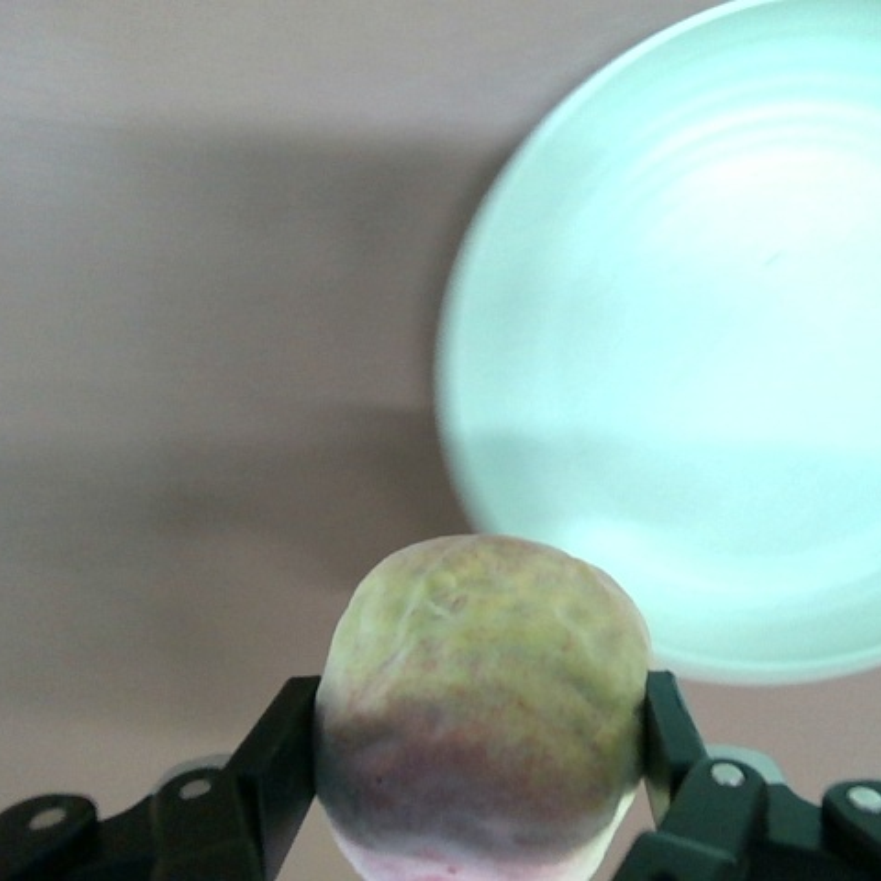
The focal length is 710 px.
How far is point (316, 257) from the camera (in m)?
0.242
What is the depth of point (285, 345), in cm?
25.3
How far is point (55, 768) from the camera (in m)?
0.327
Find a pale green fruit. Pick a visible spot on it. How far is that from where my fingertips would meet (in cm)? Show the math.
Where the fingertips would meet: at (480, 702), depth ≈ 16.4 cm
Pale green fruit: at (479, 698), depth ≈ 12.3 cm
Ahead = object depth − fingertip depth = 12.3 − 16.4 = -4.1 cm
Right of the fingertips ≈ 0.3 cm
Down from the fingertips ≈ -1.5 cm
Straight-line distance = √(ahead² + right² + down²) = √((-4.1)² + 0.3² + (-1.5)²) = 4.4 cm
